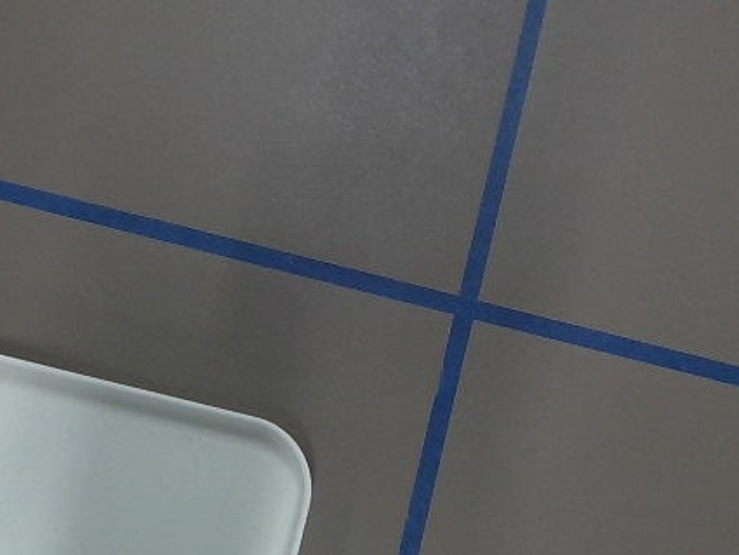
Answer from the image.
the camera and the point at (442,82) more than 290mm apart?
yes
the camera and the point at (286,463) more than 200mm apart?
yes
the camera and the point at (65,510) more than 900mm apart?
no
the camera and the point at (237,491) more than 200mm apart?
yes
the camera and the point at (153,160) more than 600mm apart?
no
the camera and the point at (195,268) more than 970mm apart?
no
